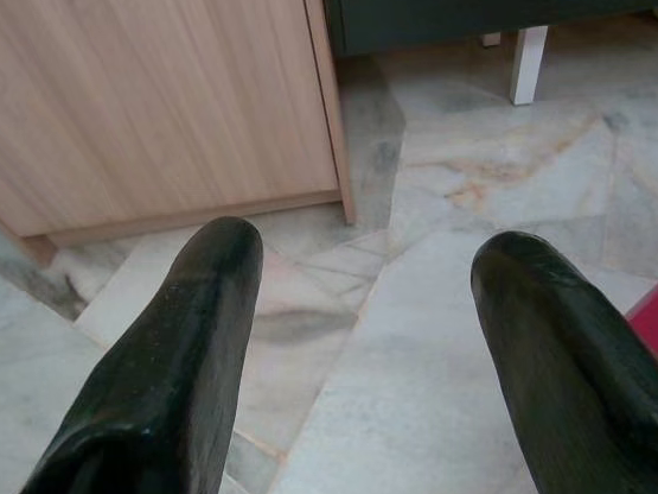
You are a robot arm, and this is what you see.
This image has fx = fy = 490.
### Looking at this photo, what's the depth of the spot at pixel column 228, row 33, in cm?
In this image, the depth of the spot at pixel column 228, row 33 is roughly 56.2 centimeters.

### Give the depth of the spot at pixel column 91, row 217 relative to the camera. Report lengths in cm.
The camera is separated from the spot at pixel column 91, row 217 by 79.5 centimeters.

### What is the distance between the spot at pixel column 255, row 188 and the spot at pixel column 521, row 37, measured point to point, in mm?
A string stretched from the spot at pixel column 255, row 188 to the spot at pixel column 521, row 37 would measure 579 millimeters.

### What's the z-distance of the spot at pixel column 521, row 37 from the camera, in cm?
Looking through the camera, the spot at pixel column 521, row 37 is about 88.5 centimeters away.

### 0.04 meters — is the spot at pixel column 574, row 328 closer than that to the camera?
no

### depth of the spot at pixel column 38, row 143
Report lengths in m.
The camera sees the spot at pixel column 38, row 143 at a depth of 0.669 meters.

